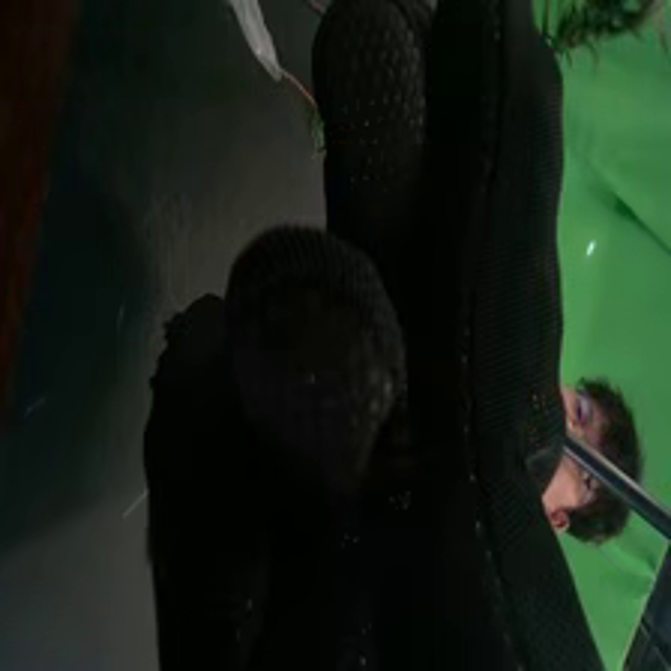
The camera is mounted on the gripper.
1. What's the camera's distance to the surface at (618, 558)? (in centimeters) Format: JSON
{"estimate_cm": 97.6}
2. Given 200 cm, is the surface at (612, 588) nearer the camera than that? Format: JSON
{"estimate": true}
3. Say the depth of the surface at (621, 624). (in centimeters) Format: JSON
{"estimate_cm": 96.1}
4. How far off is the surface at (612, 597) from whoever took this picture? (in centimeters) Format: JSON
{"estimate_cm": 97.1}
